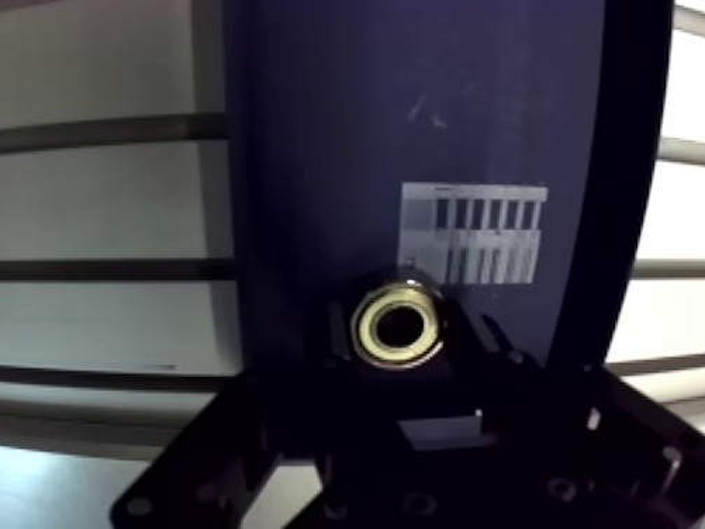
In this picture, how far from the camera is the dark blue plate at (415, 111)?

approximately 157 mm

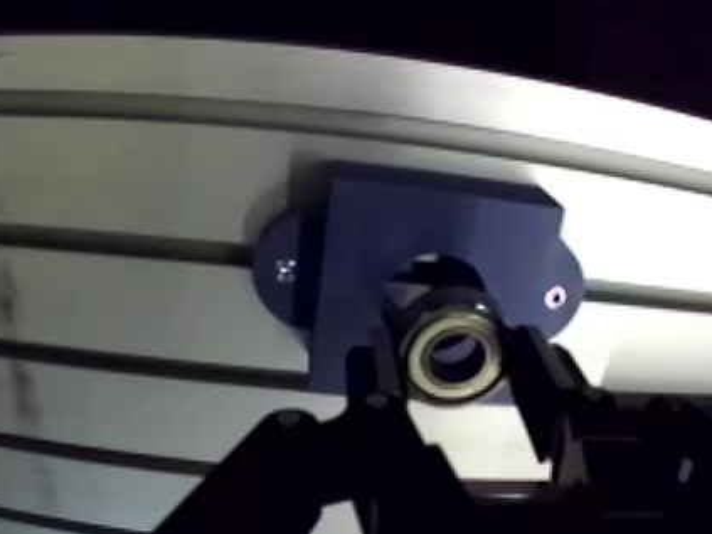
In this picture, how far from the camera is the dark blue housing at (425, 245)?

approximately 200 mm

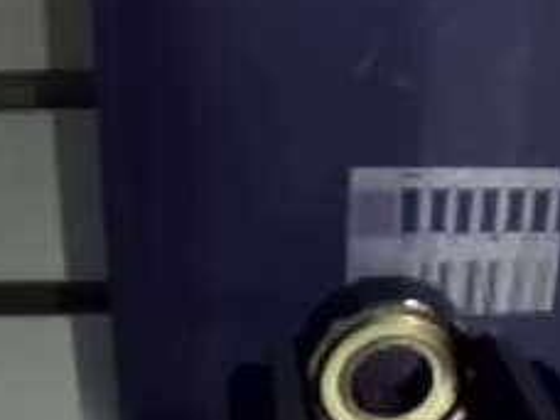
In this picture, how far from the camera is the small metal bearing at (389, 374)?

approximately 187 mm

